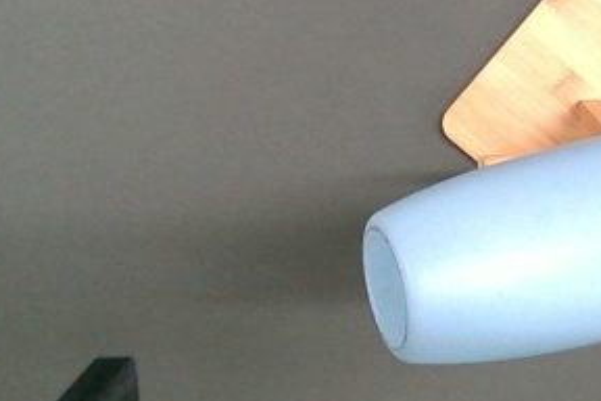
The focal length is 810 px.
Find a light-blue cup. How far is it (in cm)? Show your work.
Position in the image: (558, 249)
Endpoints: (508, 162), (555, 350)
Size in pixels = sqrt((555 - 508)^2 + (350 - 162)^2) = 194 px
Physical size: about 7.3 cm
Distance from the camera = focal length * physical size / size in pixels = 810 * 7.3 / 194 = 30.5 cm
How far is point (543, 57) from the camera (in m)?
0.577
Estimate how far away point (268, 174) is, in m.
0.610
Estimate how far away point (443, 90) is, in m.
0.595
